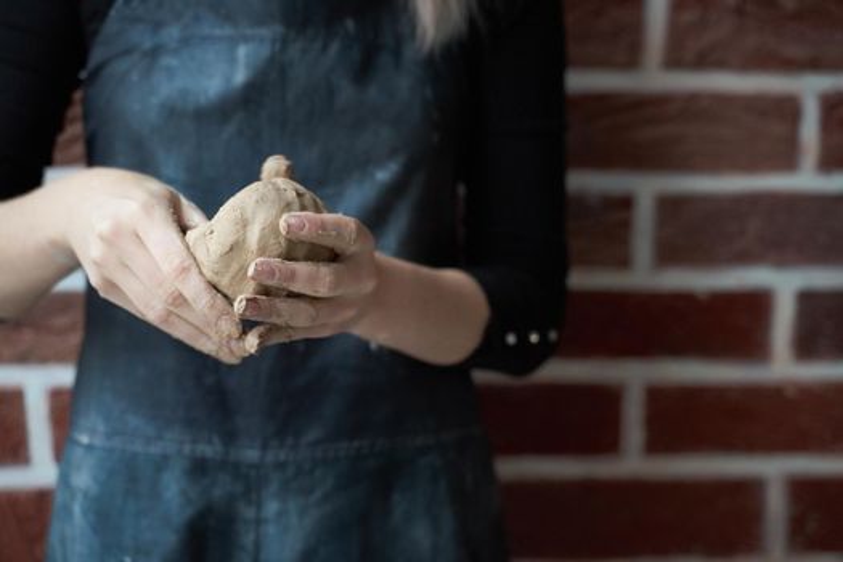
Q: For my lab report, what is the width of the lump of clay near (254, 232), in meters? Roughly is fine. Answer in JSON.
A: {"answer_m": 0.09}
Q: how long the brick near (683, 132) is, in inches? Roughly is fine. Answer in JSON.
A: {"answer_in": 9}
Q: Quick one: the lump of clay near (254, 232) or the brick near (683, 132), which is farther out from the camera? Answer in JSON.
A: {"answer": "brick"}
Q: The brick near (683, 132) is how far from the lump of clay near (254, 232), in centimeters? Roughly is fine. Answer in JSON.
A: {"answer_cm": 65}
